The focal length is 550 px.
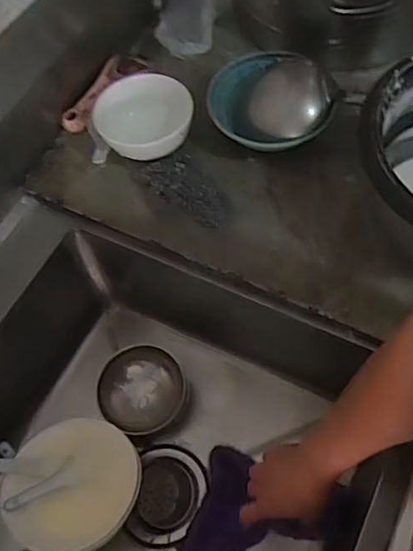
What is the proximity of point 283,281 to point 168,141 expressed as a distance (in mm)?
205

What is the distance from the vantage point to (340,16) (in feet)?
2.064

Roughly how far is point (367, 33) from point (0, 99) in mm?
439

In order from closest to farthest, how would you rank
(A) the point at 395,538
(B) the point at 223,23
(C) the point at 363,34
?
(A) the point at 395,538 < (C) the point at 363,34 < (B) the point at 223,23

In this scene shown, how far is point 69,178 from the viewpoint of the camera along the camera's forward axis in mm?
653

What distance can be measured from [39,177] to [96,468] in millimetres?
355

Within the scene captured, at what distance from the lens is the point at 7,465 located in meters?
0.640

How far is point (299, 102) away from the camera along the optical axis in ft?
1.988

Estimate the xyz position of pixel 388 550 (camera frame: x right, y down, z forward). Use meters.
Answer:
(0.152, 0.230, 0.455)

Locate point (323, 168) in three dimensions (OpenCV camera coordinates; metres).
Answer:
(0.136, -0.124, 0.629)

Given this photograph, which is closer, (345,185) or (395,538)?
(395,538)

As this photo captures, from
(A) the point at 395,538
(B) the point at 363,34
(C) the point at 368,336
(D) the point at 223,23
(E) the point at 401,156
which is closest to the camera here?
(A) the point at 395,538

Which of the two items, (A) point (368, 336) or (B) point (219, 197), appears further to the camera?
(B) point (219, 197)

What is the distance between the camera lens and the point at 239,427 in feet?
2.295

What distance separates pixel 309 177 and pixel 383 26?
215 millimetres

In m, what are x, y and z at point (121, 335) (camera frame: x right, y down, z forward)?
(-0.123, 0.086, 0.796)

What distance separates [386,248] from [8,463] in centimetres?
49.1

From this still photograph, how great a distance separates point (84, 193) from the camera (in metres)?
0.637

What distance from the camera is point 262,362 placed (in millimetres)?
718

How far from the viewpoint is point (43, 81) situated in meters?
0.668

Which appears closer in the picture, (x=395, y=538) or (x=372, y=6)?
(x=395, y=538)

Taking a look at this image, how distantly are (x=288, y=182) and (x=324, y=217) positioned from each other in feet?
0.203

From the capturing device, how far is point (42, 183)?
662 mm
